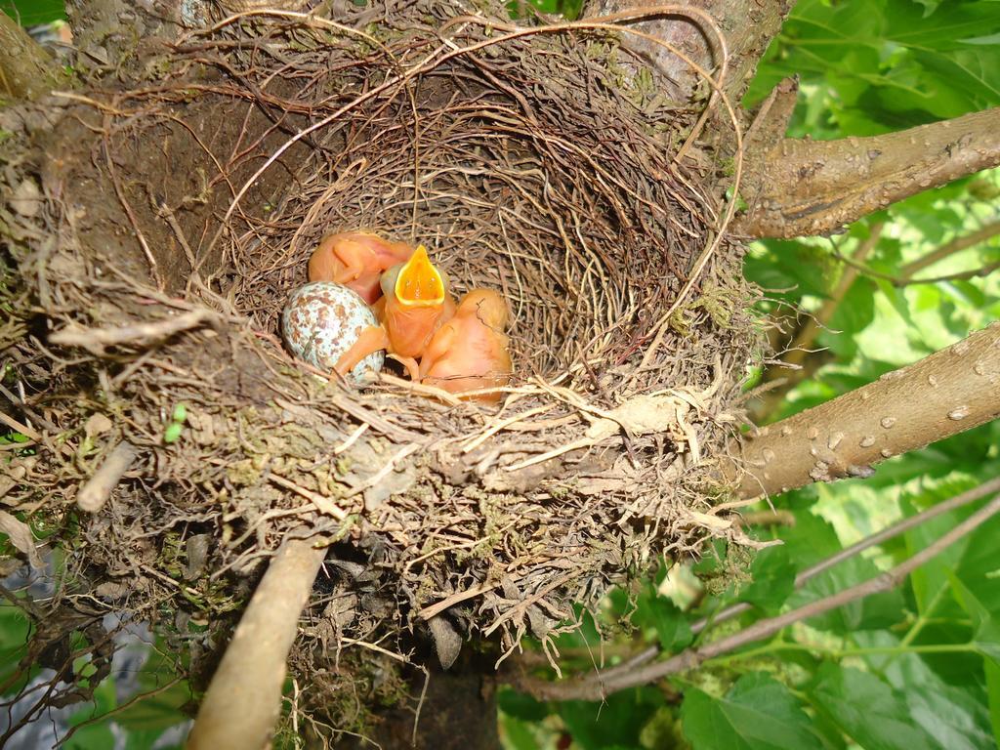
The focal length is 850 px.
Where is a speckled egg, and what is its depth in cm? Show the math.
Position in the image: (327, 326)
Opposite edges: (289, 295), (381, 368)
Size in pixels = sqrt((381 - 289)^2 + (368 - 295)^2) = 117 px
Actual size ≈ 2.6 cm
Depth = focal length * actual size / size in pixels = 850 * 2.6 / 117 = 18.9 cm
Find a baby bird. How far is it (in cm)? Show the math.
Position in the image: (405, 314)
Opposite edges: (343, 373), (435, 267)
Size in pixels = sqrt((435 - 343)^2 + (373 - 267)^2) = 140 px
Actual size ≈ 3.2 cm
Depth = focal length * actual size / size in pixels = 850 * 3.2 / 140 = 19.4 cm
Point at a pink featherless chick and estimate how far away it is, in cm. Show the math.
Position in the image: (471, 348)
Opposite edges: (453, 392), (494, 291)
Size in pixels = sqrt((494 - 453)^2 + (392 - 291)^2) = 109 px
Actual size ≈ 2.5 cm
Depth = focal length * actual size / size in pixels = 850 * 2.5 / 109 = 19.5 cm
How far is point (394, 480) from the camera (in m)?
0.137
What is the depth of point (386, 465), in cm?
13.7
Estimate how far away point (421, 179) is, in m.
0.210
